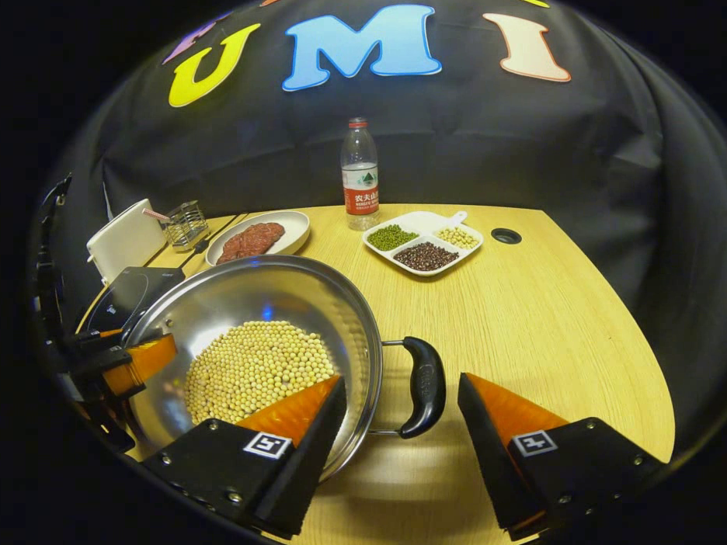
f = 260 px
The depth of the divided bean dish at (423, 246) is 364 mm.
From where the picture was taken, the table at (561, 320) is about 218 mm away.
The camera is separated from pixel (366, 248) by 405 mm.
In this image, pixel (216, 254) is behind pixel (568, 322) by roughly 209 mm.
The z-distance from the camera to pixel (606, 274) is 449 mm.
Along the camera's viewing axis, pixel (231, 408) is 169 mm out.
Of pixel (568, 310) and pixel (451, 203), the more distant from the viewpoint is pixel (451, 203).
